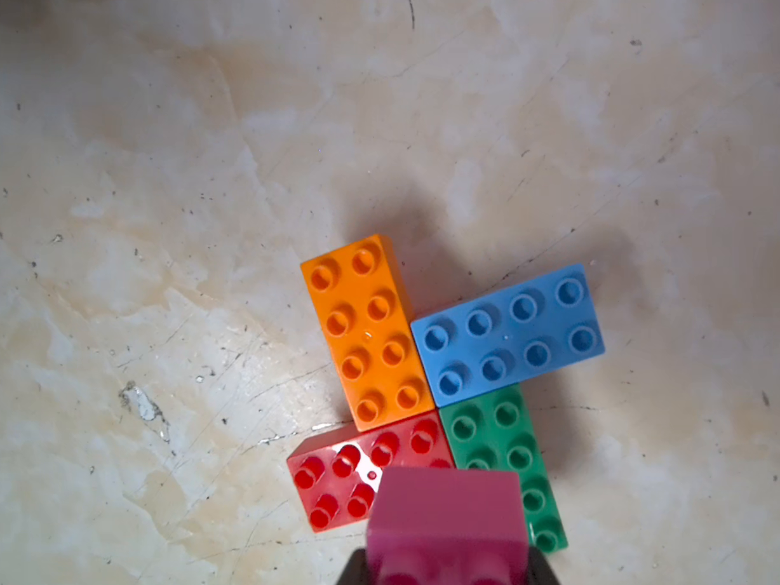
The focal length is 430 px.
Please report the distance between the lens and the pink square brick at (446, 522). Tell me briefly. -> In this image, the depth of the pink square brick at (446, 522) is roughly 0.087 metres.
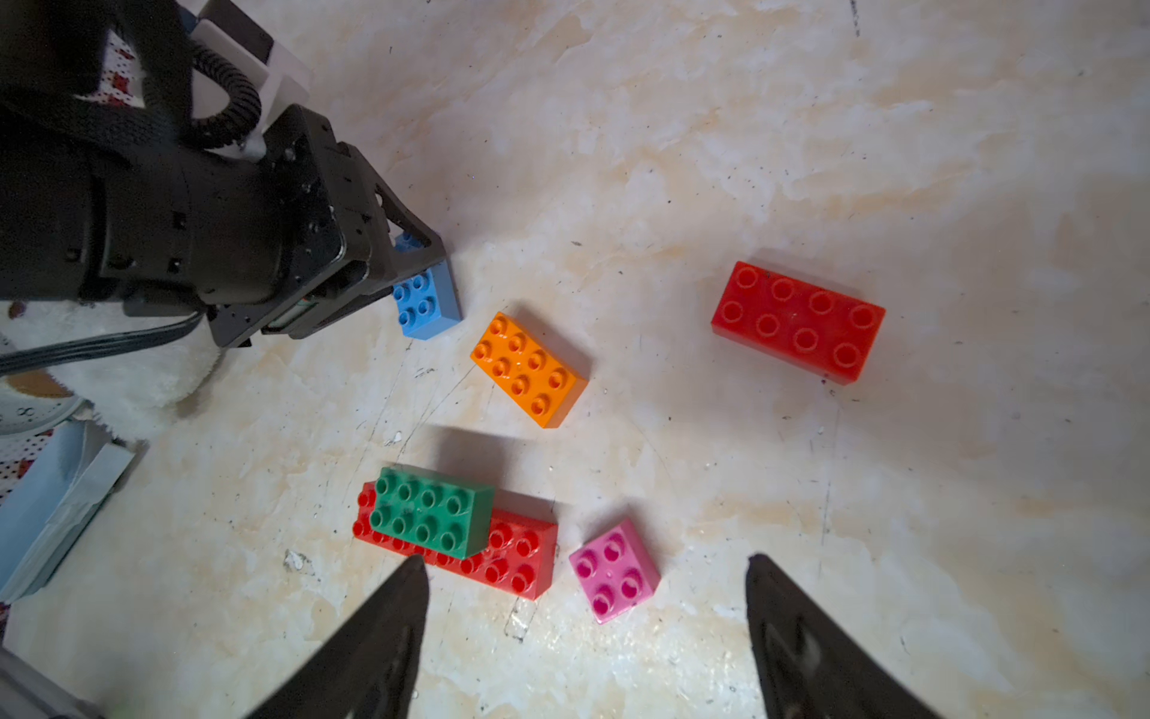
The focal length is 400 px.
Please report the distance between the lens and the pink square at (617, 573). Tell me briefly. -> In this image, the depth of the pink square at (617, 573) is roughly 0.194 metres.
